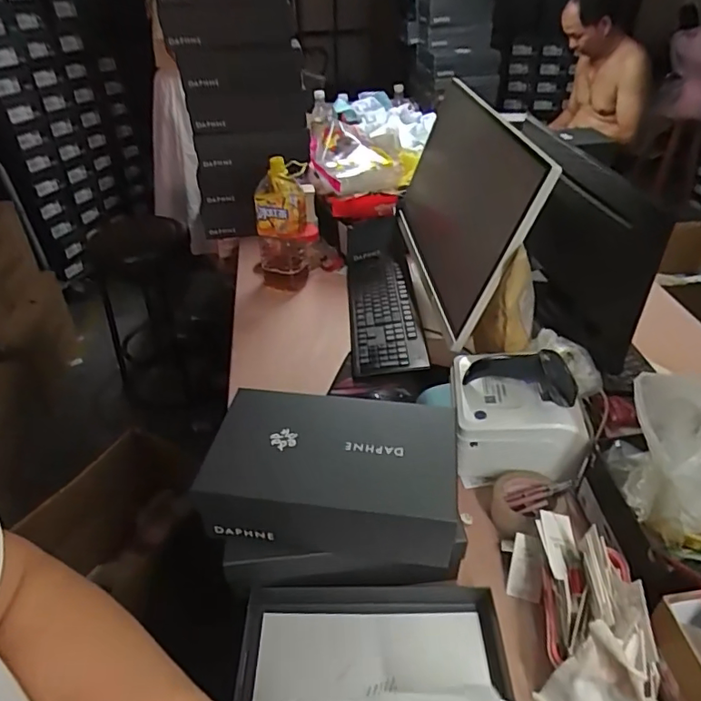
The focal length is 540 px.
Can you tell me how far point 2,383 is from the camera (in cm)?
158.7

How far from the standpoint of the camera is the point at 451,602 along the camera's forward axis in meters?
0.687

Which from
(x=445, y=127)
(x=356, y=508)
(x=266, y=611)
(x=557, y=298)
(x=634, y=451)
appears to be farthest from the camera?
(x=445, y=127)

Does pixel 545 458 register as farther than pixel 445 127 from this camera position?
No

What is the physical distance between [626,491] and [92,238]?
2.205 meters

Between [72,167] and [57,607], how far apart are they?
6.898 feet

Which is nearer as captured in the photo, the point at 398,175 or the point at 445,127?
the point at 445,127

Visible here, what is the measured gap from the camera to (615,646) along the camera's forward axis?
549 mm

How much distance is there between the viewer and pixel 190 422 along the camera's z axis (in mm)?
1869

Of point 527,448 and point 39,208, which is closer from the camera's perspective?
point 527,448

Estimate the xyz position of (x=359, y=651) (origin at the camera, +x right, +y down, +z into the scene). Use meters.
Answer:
(0.011, 0.375, 0.675)

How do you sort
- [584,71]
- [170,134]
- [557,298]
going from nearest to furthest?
1. [557,298]
2. [170,134]
3. [584,71]

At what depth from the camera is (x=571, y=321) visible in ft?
3.611

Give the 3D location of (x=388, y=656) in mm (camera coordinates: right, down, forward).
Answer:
(47, 379, 670)

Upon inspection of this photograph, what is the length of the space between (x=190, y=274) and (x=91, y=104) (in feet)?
3.004

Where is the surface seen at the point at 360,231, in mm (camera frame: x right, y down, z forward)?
(24, -294, 1334)

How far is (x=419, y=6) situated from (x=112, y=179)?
1.537 metres

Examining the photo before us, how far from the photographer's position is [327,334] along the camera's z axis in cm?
128.1

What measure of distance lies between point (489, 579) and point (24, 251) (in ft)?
6.539

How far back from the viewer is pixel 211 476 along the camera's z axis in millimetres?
604

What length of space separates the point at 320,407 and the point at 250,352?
583 millimetres

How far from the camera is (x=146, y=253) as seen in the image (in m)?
1.722

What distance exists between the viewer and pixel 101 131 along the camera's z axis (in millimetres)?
2134
